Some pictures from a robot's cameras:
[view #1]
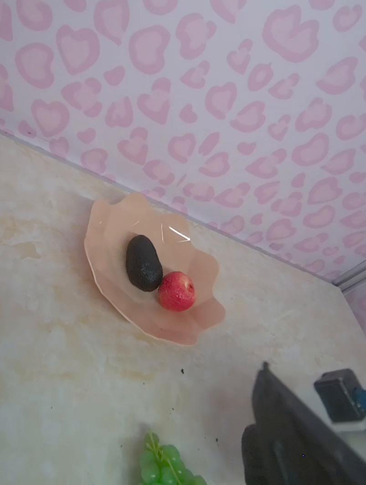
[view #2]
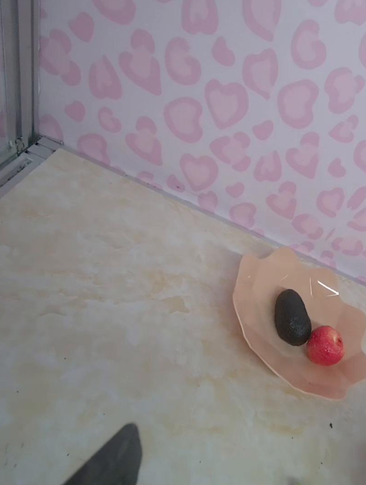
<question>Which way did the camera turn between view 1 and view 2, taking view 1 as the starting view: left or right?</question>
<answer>left</answer>
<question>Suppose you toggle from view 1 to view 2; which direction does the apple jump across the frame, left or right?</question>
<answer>right</answer>
